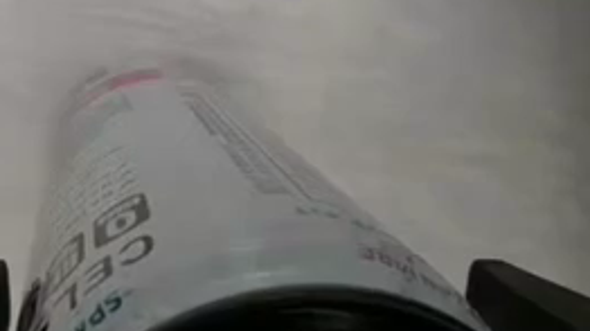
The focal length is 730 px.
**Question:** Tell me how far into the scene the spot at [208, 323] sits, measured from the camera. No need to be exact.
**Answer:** 68 millimetres

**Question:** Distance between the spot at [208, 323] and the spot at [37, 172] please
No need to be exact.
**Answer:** 154 millimetres

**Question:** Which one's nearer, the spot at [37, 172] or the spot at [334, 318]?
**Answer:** the spot at [334, 318]

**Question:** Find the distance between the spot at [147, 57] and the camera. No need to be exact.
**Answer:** 205 millimetres

